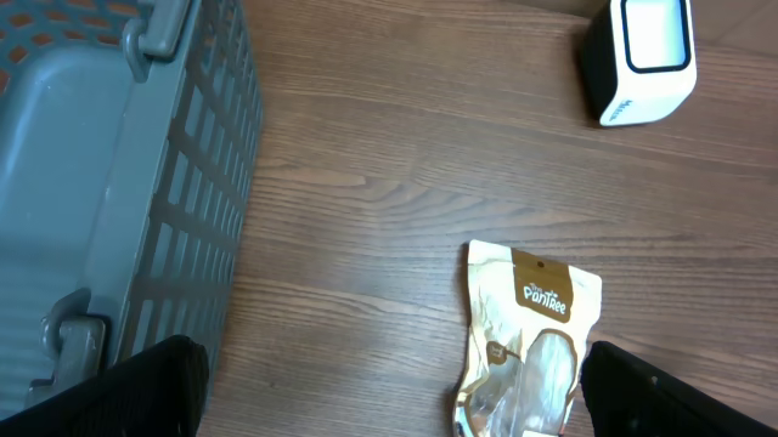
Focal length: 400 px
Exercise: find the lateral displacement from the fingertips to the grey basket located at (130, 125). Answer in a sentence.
The left-right offset of the grey basket with respect to the end effector is 10.3 centimeters left.
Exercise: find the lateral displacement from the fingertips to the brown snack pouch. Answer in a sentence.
The left-right offset of the brown snack pouch with respect to the end effector is 13.7 centimeters right.
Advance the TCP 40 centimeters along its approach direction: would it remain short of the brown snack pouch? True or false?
False.
